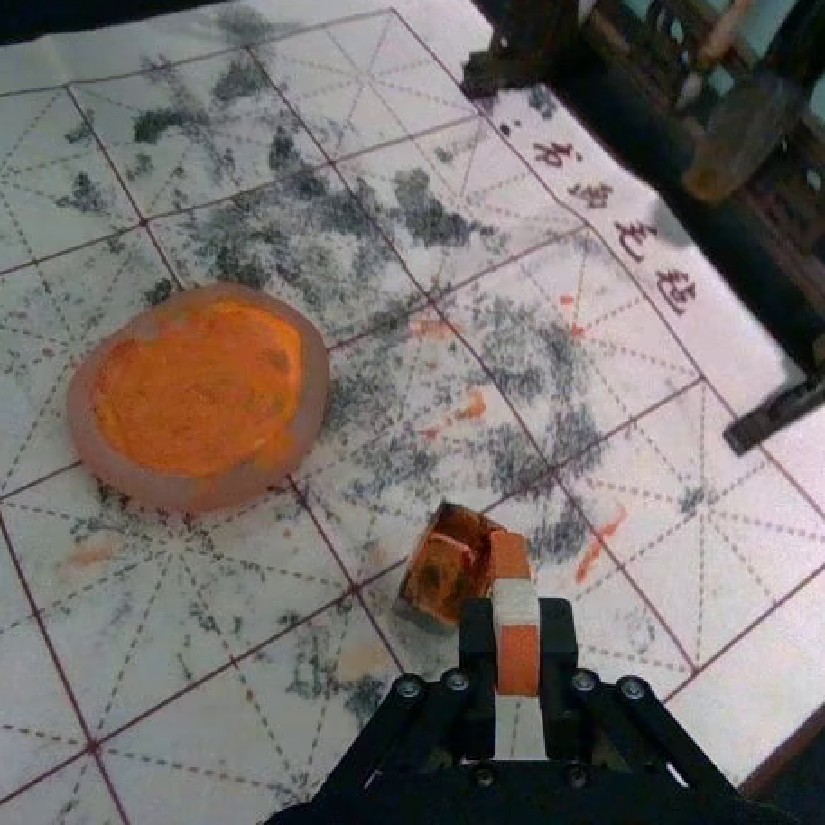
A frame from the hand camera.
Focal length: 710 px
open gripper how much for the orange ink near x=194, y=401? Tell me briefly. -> Close to 8.0 cm.
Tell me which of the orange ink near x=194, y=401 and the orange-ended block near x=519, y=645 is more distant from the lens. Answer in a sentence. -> The orange ink, it's more distant.
